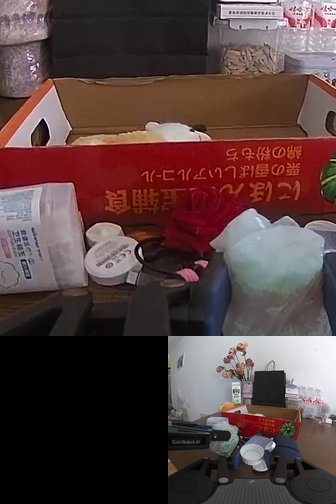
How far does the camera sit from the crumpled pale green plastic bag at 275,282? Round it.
12 cm
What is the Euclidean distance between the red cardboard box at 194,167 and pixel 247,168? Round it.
4 cm
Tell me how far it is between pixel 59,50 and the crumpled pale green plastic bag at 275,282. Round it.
66 cm
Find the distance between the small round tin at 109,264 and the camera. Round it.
29 cm
